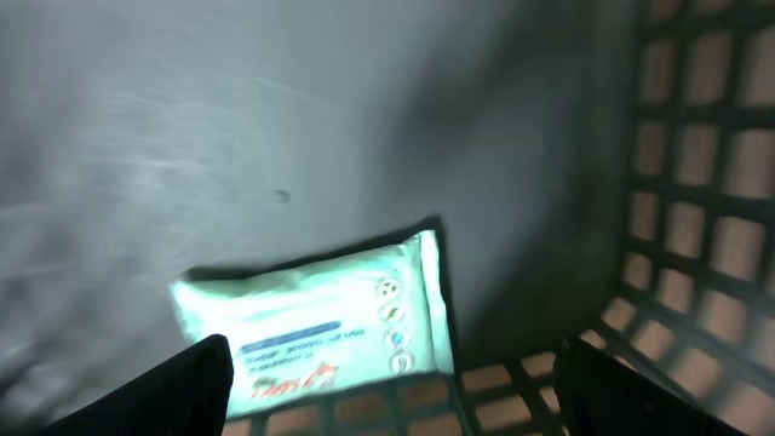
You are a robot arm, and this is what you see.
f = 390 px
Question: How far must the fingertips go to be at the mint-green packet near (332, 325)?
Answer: 0.11 m

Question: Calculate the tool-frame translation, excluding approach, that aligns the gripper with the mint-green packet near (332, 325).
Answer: left: 0.03 m, down: 0.06 m

